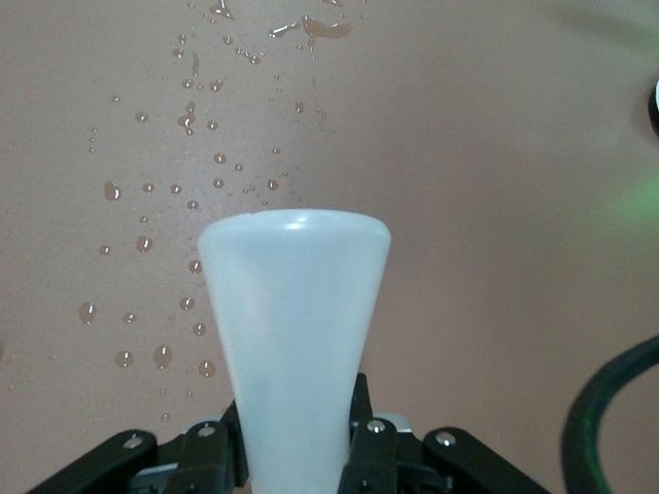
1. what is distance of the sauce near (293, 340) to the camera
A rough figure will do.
13 cm.
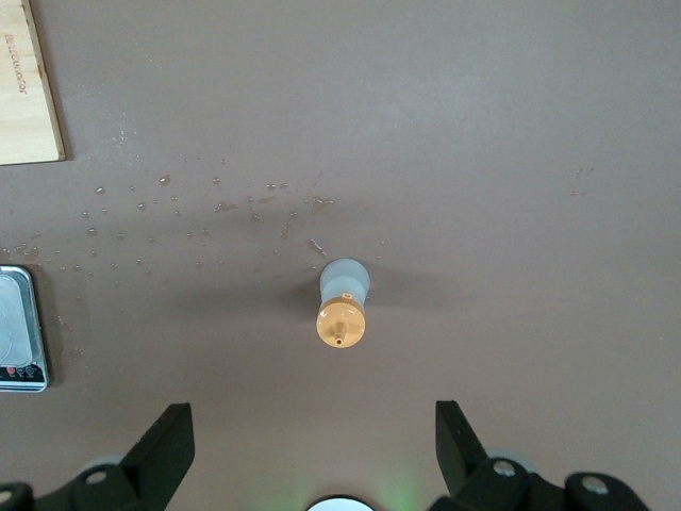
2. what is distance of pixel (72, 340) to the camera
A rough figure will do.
64 cm.
